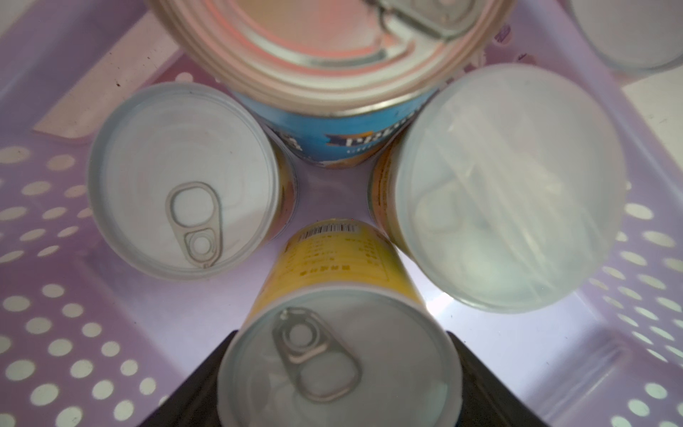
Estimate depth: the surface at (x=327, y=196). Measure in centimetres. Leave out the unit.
15.8
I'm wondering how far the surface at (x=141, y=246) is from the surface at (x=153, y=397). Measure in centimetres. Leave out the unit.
10.0
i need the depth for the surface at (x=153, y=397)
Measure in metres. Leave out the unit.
0.138
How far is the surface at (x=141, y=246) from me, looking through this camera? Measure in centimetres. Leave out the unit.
9.7
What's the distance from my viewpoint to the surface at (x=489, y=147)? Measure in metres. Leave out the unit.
0.075
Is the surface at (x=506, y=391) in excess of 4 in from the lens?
no
